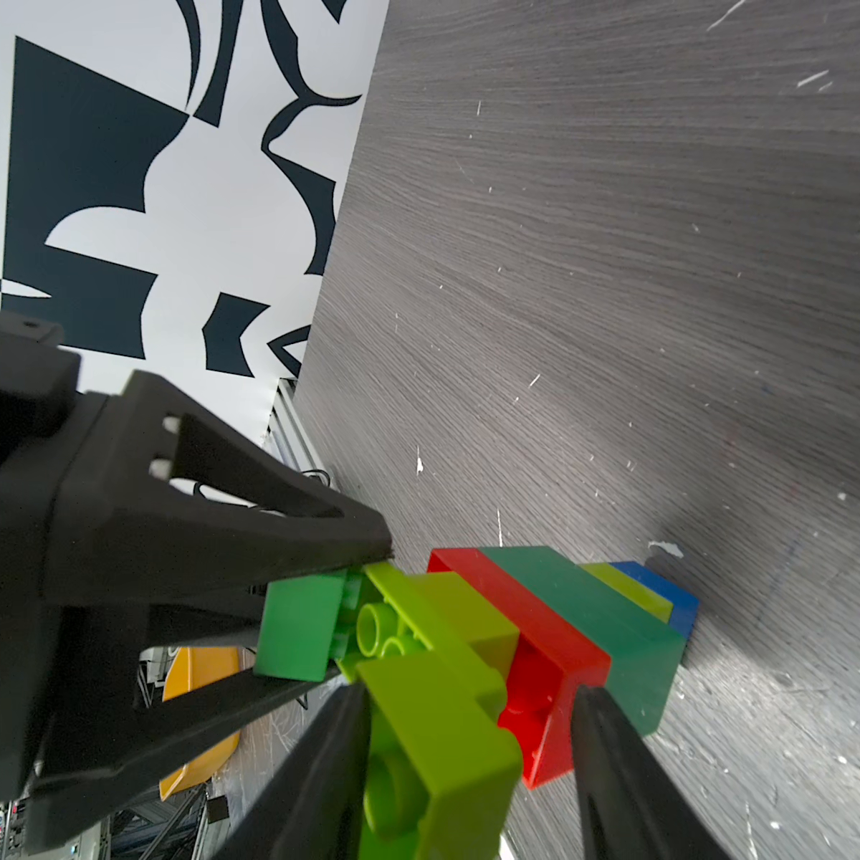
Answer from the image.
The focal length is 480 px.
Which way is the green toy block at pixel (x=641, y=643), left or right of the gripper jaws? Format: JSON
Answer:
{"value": "right"}
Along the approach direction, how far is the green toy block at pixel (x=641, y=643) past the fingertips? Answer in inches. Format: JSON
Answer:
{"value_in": 1.6}
